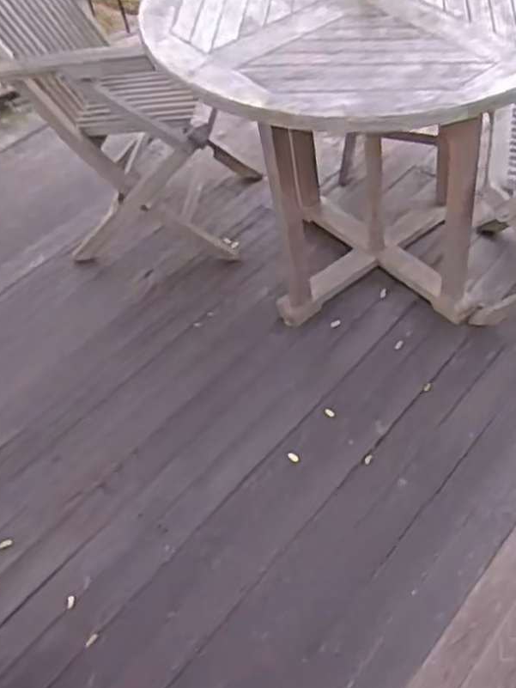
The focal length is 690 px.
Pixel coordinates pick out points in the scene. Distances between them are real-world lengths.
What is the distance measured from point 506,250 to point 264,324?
0.801 meters

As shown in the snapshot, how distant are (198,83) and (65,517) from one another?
1.046m

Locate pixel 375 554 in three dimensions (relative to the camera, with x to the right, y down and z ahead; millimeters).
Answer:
(272, 491, 1528)

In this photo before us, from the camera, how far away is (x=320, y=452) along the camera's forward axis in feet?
5.771

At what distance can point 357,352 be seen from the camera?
6.453 ft

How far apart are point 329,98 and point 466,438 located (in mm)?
863

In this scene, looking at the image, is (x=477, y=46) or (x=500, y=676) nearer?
(x=500, y=676)

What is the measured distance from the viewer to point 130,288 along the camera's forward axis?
7.773 feet

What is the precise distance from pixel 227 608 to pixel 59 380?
0.977 metres

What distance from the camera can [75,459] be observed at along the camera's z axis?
1.928m

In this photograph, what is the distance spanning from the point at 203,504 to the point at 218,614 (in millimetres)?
294

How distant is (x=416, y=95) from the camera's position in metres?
1.337

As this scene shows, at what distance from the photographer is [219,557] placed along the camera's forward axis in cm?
162.0

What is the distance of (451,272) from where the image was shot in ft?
6.290

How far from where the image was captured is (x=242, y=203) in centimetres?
266.5

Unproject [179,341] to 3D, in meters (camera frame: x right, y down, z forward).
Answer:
(-0.217, 0.006, 2.151)

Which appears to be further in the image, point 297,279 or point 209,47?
point 297,279

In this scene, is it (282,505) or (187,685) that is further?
(282,505)

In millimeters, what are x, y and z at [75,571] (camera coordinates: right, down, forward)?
(-416, 537, 1644)

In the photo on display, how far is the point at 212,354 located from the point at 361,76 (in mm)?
935

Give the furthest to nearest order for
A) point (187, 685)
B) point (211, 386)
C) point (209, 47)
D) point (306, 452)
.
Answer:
point (211, 386), point (306, 452), point (209, 47), point (187, 685)

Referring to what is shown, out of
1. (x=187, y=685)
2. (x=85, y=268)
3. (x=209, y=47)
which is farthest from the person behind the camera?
(x=85, y=268)

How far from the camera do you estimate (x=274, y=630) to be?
58.09 inches
